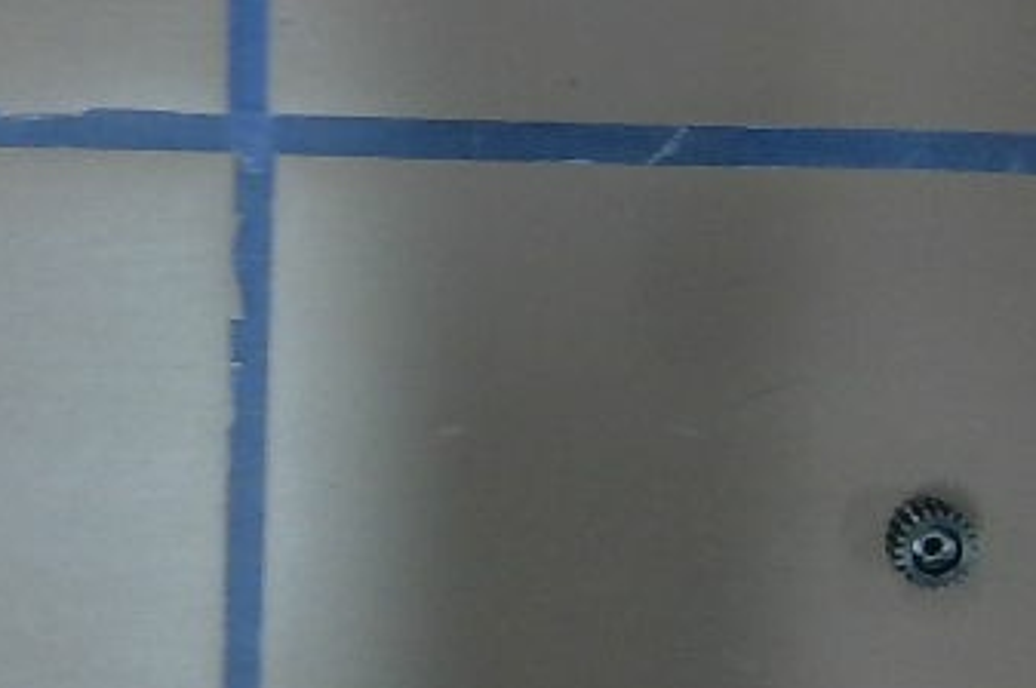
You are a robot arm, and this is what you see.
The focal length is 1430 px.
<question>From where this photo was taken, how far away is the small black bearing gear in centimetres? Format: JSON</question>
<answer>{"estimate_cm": 36.8}</answer>
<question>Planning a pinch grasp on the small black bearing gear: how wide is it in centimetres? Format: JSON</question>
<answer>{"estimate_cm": 2.4}</answer>
